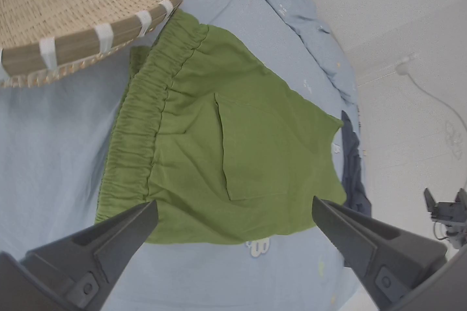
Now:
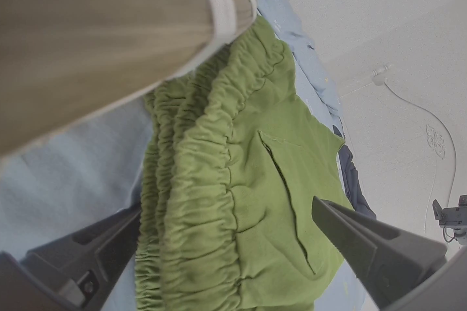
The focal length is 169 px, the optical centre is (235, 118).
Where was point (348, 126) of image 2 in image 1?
[367, 114]
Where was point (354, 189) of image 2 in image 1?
[354, 176]
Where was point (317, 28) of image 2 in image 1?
[341, 12]
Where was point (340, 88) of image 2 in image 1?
[362, 75]
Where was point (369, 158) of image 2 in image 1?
[383, 150]
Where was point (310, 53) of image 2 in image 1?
[322, 37]
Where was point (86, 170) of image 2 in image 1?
[92, 98]
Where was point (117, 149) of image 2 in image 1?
[109, 91]
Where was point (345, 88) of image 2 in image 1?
[367, 76]
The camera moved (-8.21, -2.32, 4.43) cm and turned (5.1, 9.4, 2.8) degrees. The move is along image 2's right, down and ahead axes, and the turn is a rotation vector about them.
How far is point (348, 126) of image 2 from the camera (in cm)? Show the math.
Same point in image 1: (367, 114)
Lens distortion: too large to triangulate
Estimated depth ≈ 107.5 cm
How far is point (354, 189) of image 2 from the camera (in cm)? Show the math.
Same point in image 1: (354, 176)
Lens distortion: too large to triangulate
Estimated depth ≈ 50.6 cm
